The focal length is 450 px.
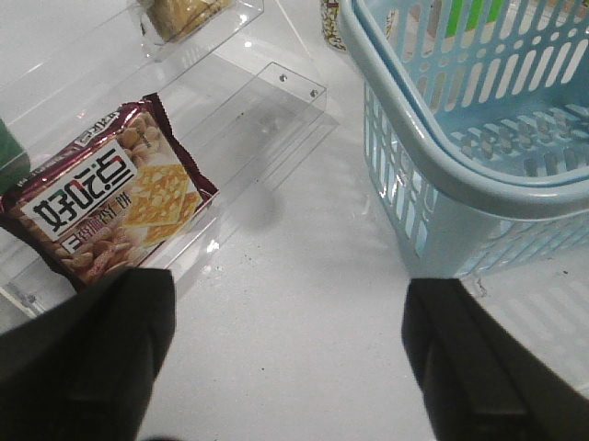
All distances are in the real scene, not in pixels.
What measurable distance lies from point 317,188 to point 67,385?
0.391 m

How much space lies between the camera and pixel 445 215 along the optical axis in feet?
0.984

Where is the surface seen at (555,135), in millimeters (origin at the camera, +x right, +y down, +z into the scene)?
(270, -67, 473)

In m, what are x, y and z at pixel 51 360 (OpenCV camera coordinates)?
(-0.039, 0.025, 0.072)

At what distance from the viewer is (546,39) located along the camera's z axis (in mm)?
430

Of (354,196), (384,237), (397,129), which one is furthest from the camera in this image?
(354,196)

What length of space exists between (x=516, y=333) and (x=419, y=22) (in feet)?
0.877

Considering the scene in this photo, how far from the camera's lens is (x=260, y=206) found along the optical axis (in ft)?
1.471

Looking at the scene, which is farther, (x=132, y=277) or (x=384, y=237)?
(x=384, y=237)

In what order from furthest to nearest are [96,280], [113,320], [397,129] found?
[96,280] → [397,129] → [113,320]

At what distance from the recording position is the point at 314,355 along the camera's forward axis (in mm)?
364

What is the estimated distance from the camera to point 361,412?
340 millimetres

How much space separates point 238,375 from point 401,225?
7.27 inches

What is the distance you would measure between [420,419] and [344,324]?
0.287 feet

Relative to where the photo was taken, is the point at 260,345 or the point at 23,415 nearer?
the point at 23,415

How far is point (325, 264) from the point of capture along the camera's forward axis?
1.344ft

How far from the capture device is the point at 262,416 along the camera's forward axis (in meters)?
0.340

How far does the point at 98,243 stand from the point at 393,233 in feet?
0.839

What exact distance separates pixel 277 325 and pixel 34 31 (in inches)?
21.23

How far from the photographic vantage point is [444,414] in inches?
3.21

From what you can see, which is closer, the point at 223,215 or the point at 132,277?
the point at 132,277

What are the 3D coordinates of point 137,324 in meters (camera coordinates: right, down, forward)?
(-0.031, 0.025, 0.089)

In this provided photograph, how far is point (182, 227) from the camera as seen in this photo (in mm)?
415
